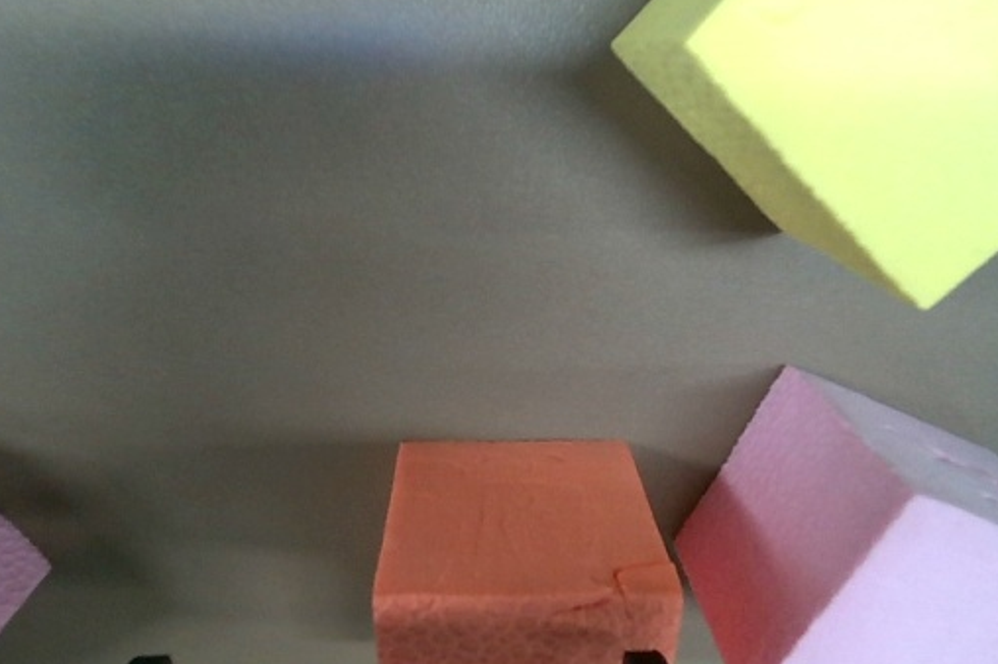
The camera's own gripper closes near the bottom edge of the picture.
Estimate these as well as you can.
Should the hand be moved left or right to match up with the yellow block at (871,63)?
Right
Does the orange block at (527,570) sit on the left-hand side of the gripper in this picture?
No
